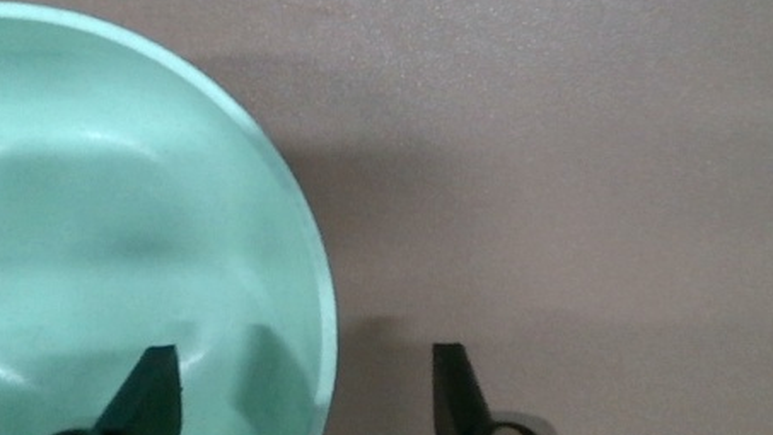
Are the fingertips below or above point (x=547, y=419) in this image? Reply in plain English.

In the image, the fingertips are above point (x=547, y=419).

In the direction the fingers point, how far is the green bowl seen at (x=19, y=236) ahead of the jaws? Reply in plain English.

Approximately 1.5 centimeters.

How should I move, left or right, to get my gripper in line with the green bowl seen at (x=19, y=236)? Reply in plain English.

Left for the green bowl seen at (x=19, y=236).

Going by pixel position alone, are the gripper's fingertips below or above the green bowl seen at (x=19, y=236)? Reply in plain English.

The gripper's fingertips appear below the green bowl seen at (x=19, y=236) in the camera image.

